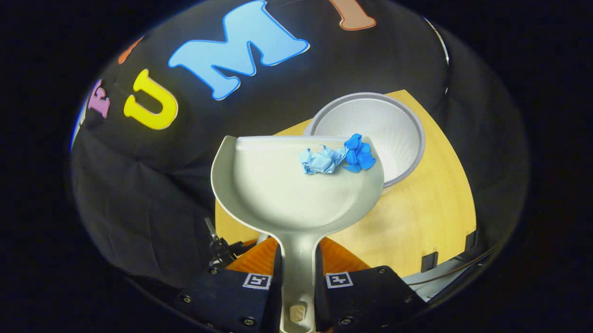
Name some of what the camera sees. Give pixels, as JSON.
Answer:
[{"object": "grey dustpan", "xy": [277, 194]}, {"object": "desktop", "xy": [434, 218]}, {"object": "white garbage bin", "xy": [386, 122]}]

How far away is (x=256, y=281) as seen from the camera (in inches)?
2.22

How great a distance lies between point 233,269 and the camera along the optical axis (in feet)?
0.233

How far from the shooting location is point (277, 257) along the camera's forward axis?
0.092 m

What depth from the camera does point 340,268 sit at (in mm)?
75

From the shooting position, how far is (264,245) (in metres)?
0.109
